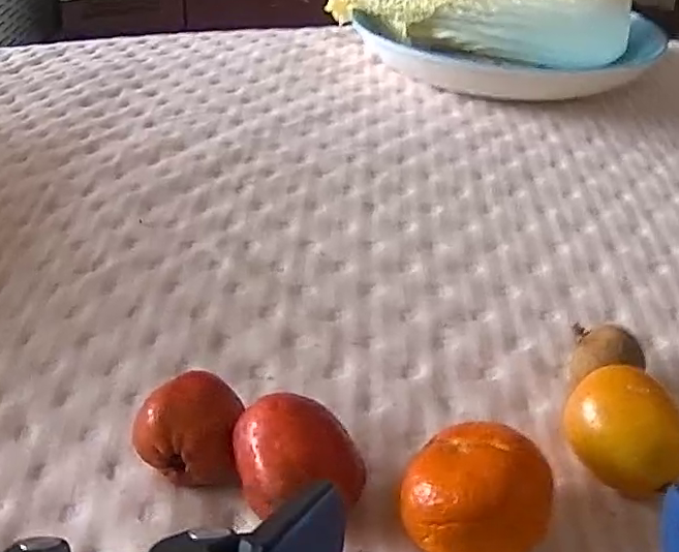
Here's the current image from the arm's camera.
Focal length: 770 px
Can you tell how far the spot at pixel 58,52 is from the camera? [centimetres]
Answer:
around 53.3 centimetres
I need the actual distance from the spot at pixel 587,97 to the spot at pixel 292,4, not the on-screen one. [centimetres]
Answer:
around 144.3 centimetres
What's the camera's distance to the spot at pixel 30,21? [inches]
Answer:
around 73.1 inches
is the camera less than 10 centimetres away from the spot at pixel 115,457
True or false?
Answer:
false
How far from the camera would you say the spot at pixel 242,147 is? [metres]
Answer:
around 0.390 metres
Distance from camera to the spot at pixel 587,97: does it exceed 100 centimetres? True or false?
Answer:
false
